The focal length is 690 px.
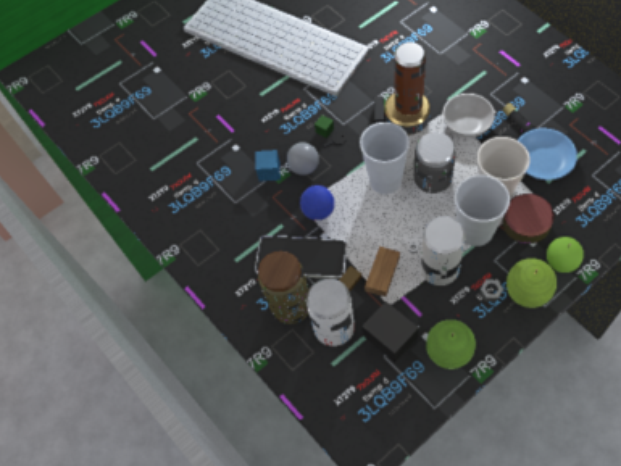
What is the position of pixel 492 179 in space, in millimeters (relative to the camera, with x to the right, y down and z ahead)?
(298, -87, 1121)

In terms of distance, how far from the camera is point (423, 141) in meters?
1.184

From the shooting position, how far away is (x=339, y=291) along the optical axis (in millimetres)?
1033

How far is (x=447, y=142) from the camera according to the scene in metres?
1.177

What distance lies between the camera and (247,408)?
6.710ft

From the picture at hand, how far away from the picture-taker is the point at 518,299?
1078 mm

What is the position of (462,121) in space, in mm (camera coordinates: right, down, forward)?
(287, -209, 1307)

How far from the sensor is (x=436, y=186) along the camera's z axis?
121.4cm

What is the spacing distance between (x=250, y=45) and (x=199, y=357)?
1.053 metres

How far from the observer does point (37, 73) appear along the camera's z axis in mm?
1476

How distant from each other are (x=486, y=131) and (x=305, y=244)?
0.408m

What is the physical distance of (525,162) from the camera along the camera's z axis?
1.162 metres

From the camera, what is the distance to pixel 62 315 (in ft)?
7.437

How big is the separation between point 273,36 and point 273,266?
59.2 centimetres

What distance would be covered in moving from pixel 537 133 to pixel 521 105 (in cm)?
8.3

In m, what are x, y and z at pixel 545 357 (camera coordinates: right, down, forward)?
(0.711, 0.374, 2.015)

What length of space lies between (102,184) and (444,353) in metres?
0.702
